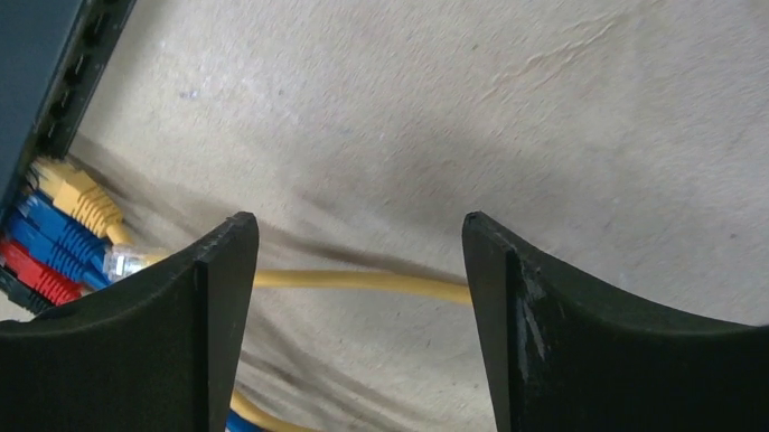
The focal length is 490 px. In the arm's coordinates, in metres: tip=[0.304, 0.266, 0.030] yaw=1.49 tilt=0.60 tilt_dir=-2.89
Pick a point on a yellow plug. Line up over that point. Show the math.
Yellow plug: at (75, 189)
Where the gripper would land: (372, 230)
Offset right in the image ~ -0.101 m
Offset up in the image ~ 0.014 m
Image right, in the arm's axes = (cos(yaw), sin(yaw)) = (cos(1.49), sin(1.49)) = (0.081, 0.997)
Image up, in the arm's axes = (-sin(yaw), cos(yaw)) = (-0.997, 0.081)
Move = offset right * image right + offset up * image up = -0.101 * (0.081, 0.997) + 0.014 * (-0.997, 0.081) = (-0.022, -0.100) m
New position = tip + move = (0.304, 0.266) + (-0.022, -0.100) = (0.282, 0.166) m
Distance to move = sqrt((-0.022)**2 + (-0.100)**2) = 0.102 m
Lined up already (within 0.02 m)? 0.102 >= 0.02, so no
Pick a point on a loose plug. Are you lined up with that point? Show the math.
Loose plug: at (129, 260)
Where the gripper would land: (372, 230)
Offset right in the image ~ -0.091 m
Offset up in the image ~ -0.015 m
Image right, in the arm's axes = (cos(yaw), sin(yaw)) = (cos(1.49), sin(1.49)) = (0.081, 0.997)
Image up, in the arm's axes = (-sin(yaw), cos(yaw)) = (-0.997, 0.081)
Move = offset right * image right + offset up * image up = -0.091 * (0.081, 0.997) + (-0.015) * (-0.997, 0.081) = (0.008, -0.092) m
New position = tip + move = (0.304, 0.266) + (0.008, -0.092) = (0.312, 0.174) m
Distance to move = sqrt(0.008**2 + (-0.092)**2) = 0.092 m
Lined up (within 0.02 m)? 0.092 >= 0.02, so no
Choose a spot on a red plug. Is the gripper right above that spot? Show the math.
Red plug: at (34, 273)
Where the gripper would land: (372, 230)
Offset right in the image ~ -0.130 m
Offset up in the image ~ -0.023 m
Image right, in the arm's axes = (cos(yaw), sin(yaw)) = (cos(1.49), sin(1.49)) = (0.081, 0.997)
Image up, in the arm's axes = (-sin(yaw), cos(yaw)) = (-0.997, 0.081)
Move = offset right * image right + offset up * image up = -0.130 * (0.081, 0.997) + (-0.023) * (-0.997, 0.081) = (0.012, -0.131) m
New position = tip + move = (0.304, 0.266) + (0.012, -0.131) = (0.316, 0.135) m
Distance to move = sqrt(0.012**2 + (-0.131)**2) = 0.132 m
Lined up (within 0.02 m)? 0.132 >= 0.02, so no
